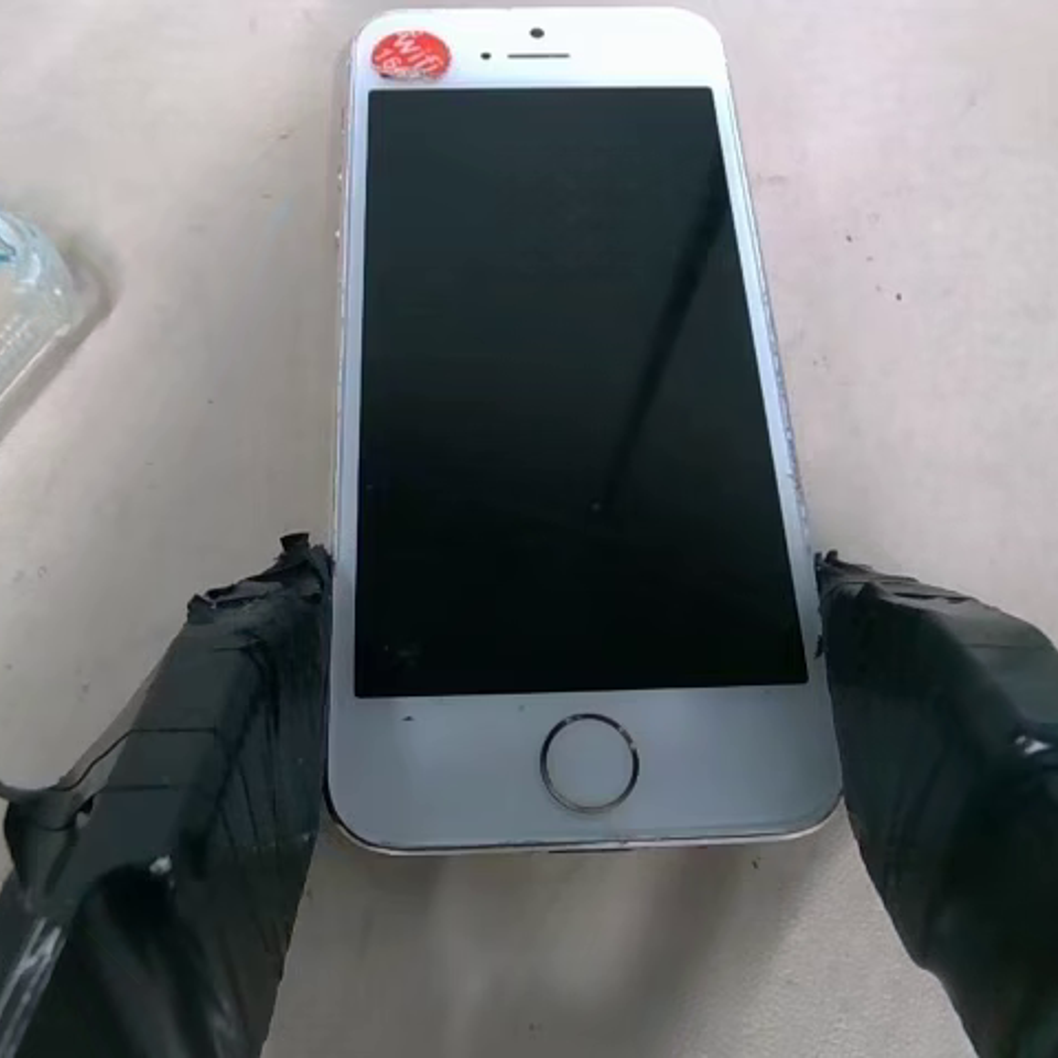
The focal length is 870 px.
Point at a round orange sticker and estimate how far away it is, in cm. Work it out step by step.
Position in the image: (415, 54)
Edges: (373, 55), (450, 55)
Span in pixels = 450 - 373 = 77 px
True span: about 1.2 cm
Depth = focal length * true span / span in pixels = 870 * 1.2 / 77 = 13.6 cm
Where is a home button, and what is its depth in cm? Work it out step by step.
Position in the image: (587, 754)
Edges: (541, 763), (638, 763)
Span in pixels = 638 - 541 = 97 px
True span: about 1.0 cm
Depth = focal length * true span / span in pixels = 870 * 1.0 / 97 = 9.0 cm
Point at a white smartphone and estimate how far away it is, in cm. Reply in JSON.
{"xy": [576, 618], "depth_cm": 9.7}
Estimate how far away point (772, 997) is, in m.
0.09
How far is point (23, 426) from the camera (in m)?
0.11
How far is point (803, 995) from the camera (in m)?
0.09
